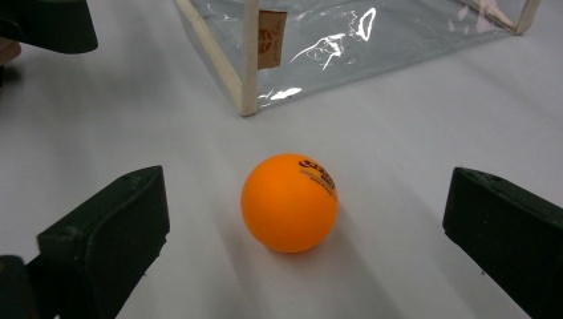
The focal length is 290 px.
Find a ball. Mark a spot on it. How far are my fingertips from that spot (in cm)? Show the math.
Where the fingertips would meet: pixel (303, 175), depth ≈ 11.2 cm
Ball: pixel (288, 202), depth ≈ 10.2 cm
Ahead = object depth − fingertip depth = 10.2 − 11.2 = -1.0 cm
Right of the fingertips ≈ -0.6 cm
Down from the fingertips ≈ 0.9 cm
Straight-line distance = √(ahead² + right² + down²) = √((-1.0)² + (-0.6)² + 0.9²) = 1.5 cm
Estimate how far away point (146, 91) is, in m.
0.19
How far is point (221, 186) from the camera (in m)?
0.15
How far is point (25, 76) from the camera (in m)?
0.20
